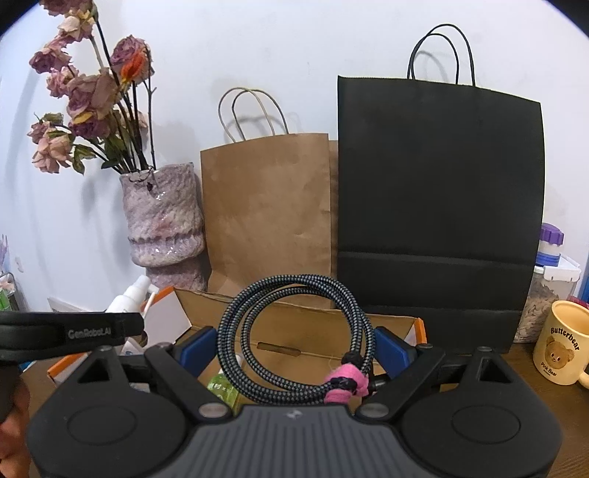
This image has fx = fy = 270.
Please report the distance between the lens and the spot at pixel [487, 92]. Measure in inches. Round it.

8 in

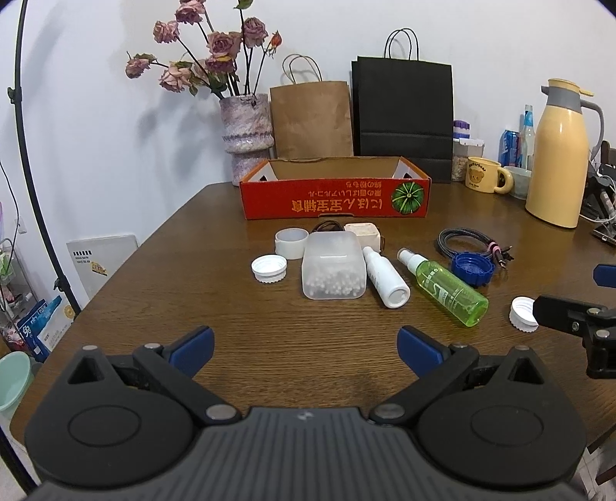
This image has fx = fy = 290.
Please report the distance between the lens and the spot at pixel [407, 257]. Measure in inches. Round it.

13 in

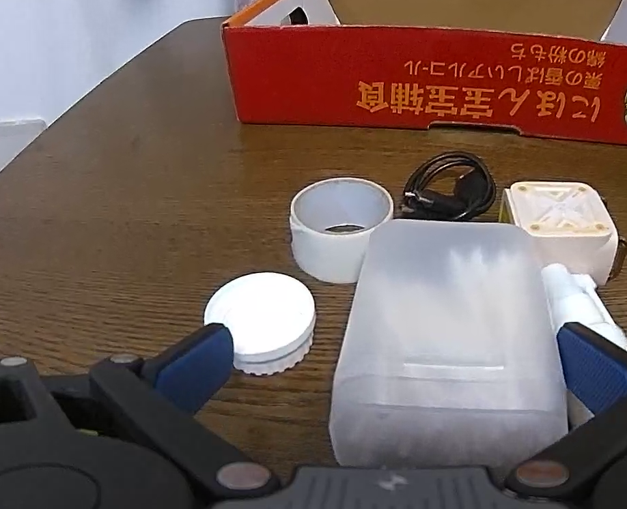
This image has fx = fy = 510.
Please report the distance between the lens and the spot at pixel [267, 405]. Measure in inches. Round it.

7 in

